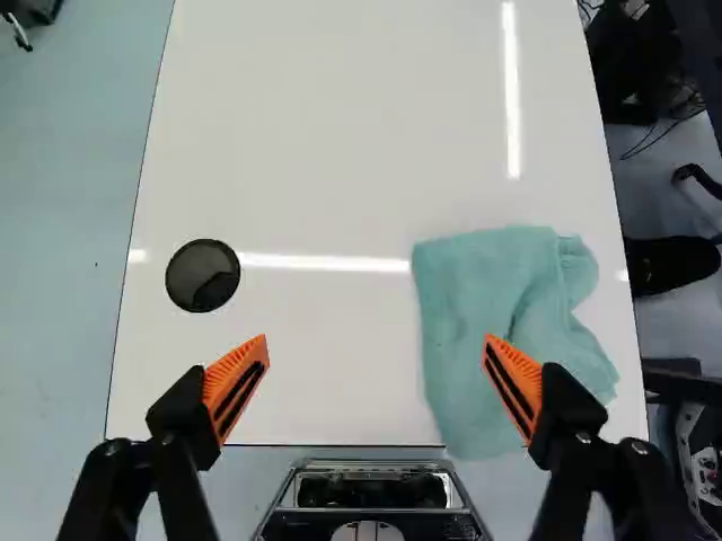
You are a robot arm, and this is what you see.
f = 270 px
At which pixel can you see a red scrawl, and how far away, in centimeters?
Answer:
not in this picture
Which is further off, the spot at pixel column 299, row 498 or the white table at column 327, row 147?
Answer:
spot at pixel column 299, row 498
